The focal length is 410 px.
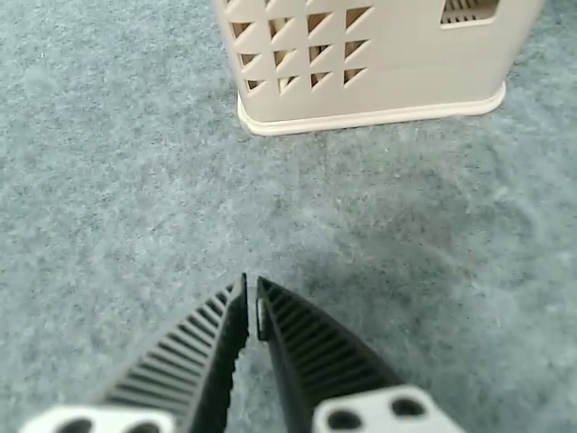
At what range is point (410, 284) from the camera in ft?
0.569

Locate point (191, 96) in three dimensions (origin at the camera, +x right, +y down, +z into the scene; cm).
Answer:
(-5.5, -6.9, 23.2)

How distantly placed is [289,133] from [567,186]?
0.432 ft

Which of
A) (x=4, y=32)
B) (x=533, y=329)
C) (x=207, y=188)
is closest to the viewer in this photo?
(x=533, y=329)

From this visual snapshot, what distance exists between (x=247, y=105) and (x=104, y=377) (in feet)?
0.461

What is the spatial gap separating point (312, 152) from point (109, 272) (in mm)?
113

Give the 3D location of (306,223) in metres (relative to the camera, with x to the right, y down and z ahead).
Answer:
(0.009, 0.003, 0.191)

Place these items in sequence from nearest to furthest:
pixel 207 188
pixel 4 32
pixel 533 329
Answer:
pixel 533 329, pixel 207 188, pixel 4 32

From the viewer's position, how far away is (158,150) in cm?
21.8

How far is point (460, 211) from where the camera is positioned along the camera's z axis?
18.4 cm

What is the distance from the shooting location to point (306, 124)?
21.2cm

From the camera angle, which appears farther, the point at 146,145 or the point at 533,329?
the point at 146,145

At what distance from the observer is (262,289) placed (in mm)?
122

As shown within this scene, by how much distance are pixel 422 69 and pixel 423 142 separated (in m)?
0.035

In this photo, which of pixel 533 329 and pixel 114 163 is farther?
pixel 114 163

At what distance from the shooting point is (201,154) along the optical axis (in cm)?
21.4

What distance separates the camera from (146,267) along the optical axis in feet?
0.624

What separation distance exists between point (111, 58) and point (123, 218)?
0.113m

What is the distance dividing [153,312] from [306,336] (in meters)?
0.106

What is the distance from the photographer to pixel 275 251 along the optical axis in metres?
0.186

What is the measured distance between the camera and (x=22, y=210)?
0.212 meters

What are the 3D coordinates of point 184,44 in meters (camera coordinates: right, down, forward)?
(-0.063, -0.106, 0.249)
